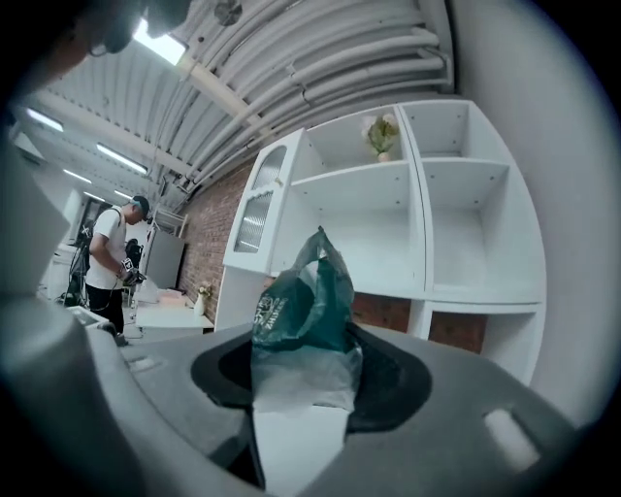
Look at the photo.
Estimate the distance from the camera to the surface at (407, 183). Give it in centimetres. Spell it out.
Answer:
Thirty-eight centimetres.
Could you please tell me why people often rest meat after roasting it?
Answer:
Resting lets the juices settle so that less of them run out when the meat is cut.
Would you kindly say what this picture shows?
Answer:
It shows a wrist or gripper camera's view of a green plastic bag in front of a white shelving unit, with a person standing in the background.
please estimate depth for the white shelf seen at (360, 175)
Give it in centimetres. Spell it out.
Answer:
Forty centimetres.
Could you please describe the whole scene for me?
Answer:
A fisheye view shows a room with a white shelving unit beside a brick wall, under a ceiling lined with pipes and long lights. A crumpled green bag is in front of the camera, near the gripper. On the left, a person in a white T-shirt and dark cap stands by a white table.
